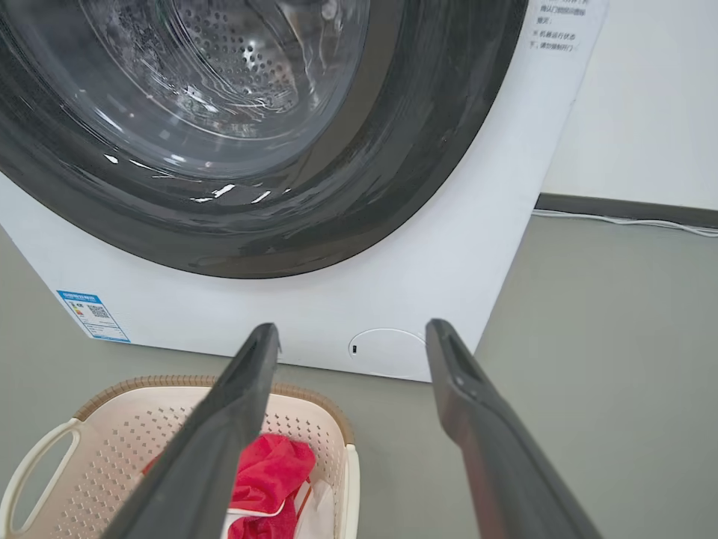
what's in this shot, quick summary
Two dark gripper fingers reach over a holed basket with red and white cloth in it, in front of a white front-loading washing machine on a grey floor.
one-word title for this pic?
Laundry
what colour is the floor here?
The floor is grey.
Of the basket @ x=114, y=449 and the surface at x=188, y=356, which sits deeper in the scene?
the surface at x=188, y=356
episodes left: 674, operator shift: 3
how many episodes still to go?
674 episodes
